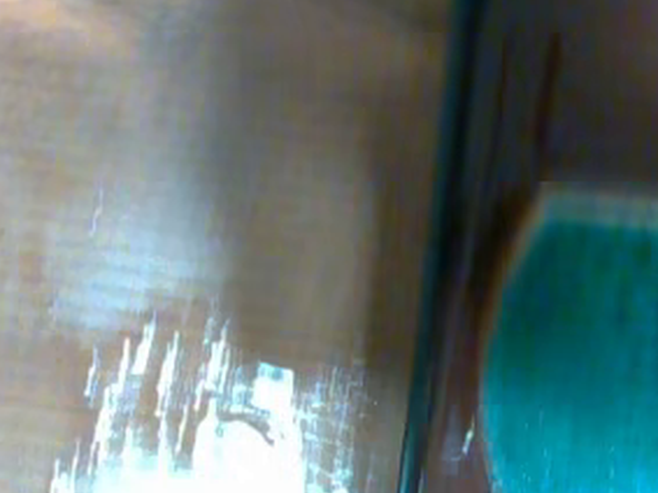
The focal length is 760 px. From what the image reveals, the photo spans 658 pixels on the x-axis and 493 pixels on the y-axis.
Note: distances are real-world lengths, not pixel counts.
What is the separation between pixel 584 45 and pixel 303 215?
0.198 ft

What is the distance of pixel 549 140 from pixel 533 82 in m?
0.011

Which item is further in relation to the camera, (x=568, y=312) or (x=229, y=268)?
(x=229, y=268)

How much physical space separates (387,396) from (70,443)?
0.065 m

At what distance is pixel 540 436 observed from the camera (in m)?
0.105

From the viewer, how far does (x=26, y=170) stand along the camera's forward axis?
148mm

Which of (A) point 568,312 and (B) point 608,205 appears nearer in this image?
(A) point 568,312

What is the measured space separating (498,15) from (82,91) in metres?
0.078

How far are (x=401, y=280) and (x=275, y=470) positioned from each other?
47mm

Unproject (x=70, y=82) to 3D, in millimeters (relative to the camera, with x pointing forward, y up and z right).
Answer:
(146, 30, -48)

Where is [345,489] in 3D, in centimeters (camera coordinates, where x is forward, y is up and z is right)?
(15.2, -5.0, 0.3)

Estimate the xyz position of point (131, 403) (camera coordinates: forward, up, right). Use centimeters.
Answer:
(15.3, -3.2, -4.0)

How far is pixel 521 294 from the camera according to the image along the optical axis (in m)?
0.106

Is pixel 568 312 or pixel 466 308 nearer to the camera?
pixel 568 312

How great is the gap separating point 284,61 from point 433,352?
6.2 centimetres

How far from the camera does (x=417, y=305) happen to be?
147mm

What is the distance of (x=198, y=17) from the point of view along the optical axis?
0.143 metres

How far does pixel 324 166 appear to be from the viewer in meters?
0.145

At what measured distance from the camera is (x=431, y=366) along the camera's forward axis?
148 millimetres

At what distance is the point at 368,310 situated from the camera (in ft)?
0.484

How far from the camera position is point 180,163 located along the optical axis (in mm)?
146
